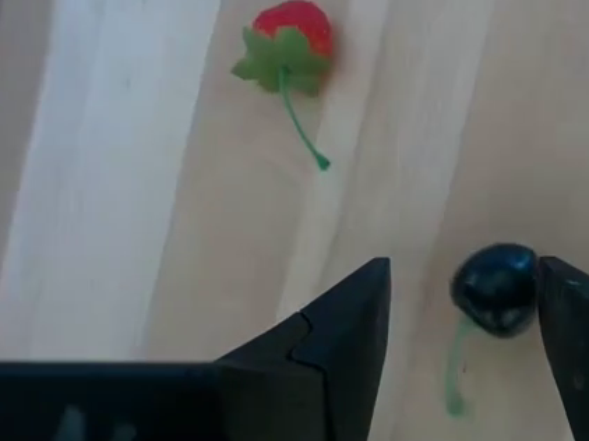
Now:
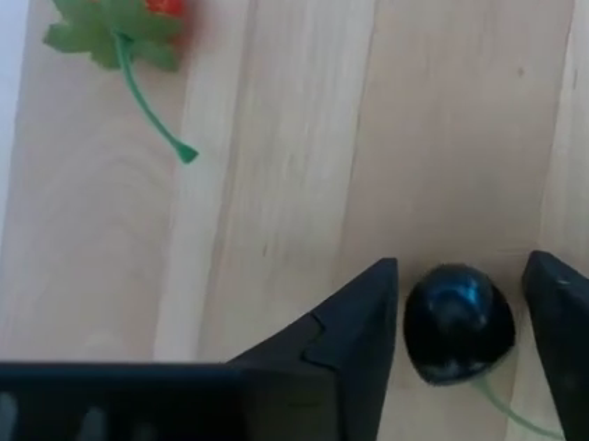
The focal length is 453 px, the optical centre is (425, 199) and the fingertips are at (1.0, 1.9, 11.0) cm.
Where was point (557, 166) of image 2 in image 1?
out of view
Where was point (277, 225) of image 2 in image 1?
[385, 225]
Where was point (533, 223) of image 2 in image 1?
out of view
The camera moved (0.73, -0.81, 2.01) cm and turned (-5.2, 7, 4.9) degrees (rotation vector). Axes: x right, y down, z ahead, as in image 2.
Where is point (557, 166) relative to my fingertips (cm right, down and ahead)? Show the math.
Same point in image 1: out of view, so can't triangulate
Depth ≈ 9.5 cm
Right of the camera = (x - centre x) × depth / focal length = (557 - 425) × 9.5 / 453 = 2.8 cm
Down from the camera = (y - centre y) × depth / focal length = (166 - 199) × 9.5 / 453 = -0.7 cm
From the fingertips = (right, down, depth) - fingertips = (2.8, -0.7, 9.5) - (1.0, 1.9, 11.0) = (1.8, -2.6, -1.5) cm
Would the fingertips close on that exact spot? no
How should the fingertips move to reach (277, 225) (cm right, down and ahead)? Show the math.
Same point in image 1: (385, 225)
Lens distortion: small
Corrected for the turn = (385, 225) rotated by (5.2, -7, -4.9) degrees = (329, 190)
Shift in x = 329 - 277 = 52 px
Pixels from centre = 329 - 425 = -96 px
Depth = (focal length × move right - pixels from centre × move ahead) / shift = (453 × 0.73 - (-96) × 2.01) / 52 = (330.69 - (-192.96)) / 52 = 523.65 / 52 = 10.1 cm
Right of the camera = (x - centre x) × depth / focal length = (277 - 425) × 10.1 / 453 = -3.3 cm
Down from the camera = (y - centre y) × depth / focal length = (225 - 199) × 10.1 / 453 = 0.6 cm
From the fingertips = (right, down, depth) - fingertips = (-3.3, 0.6, 10.1) - (1.0, 1.9, 11.0) = (-4.3, -1.3, -0.9) cm
Would the fingertips close on that exact spot? maybe
